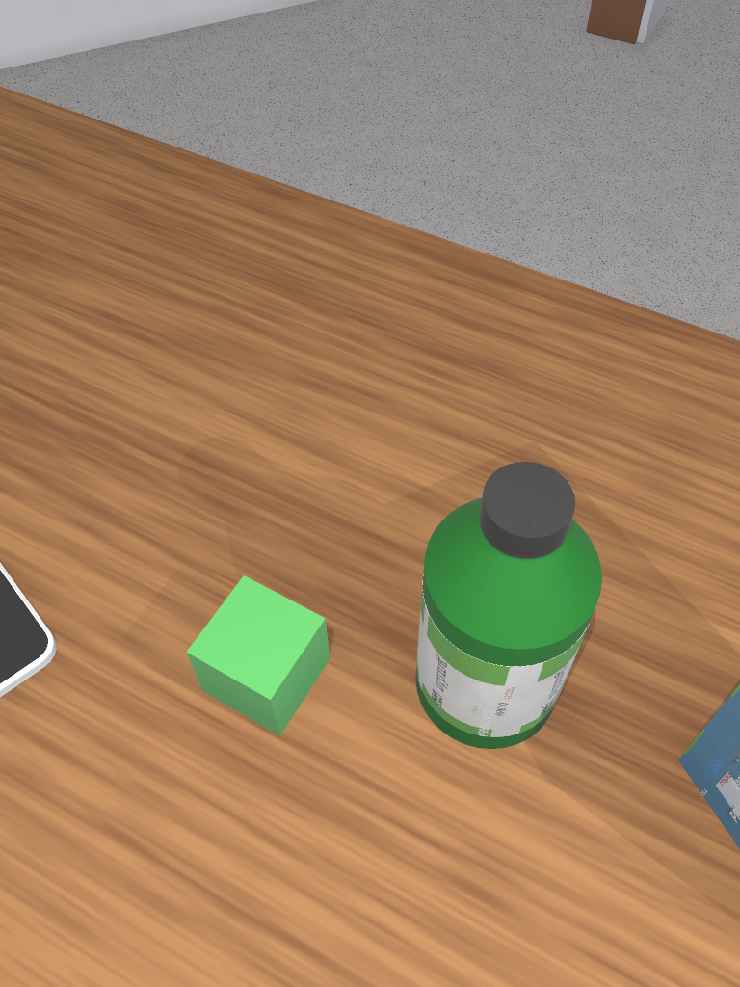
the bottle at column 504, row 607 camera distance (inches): 12.2
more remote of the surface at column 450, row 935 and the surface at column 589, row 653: surface at column 589, row 653
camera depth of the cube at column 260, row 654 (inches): 15.0
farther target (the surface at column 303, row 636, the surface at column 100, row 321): surface at column 100, row 321
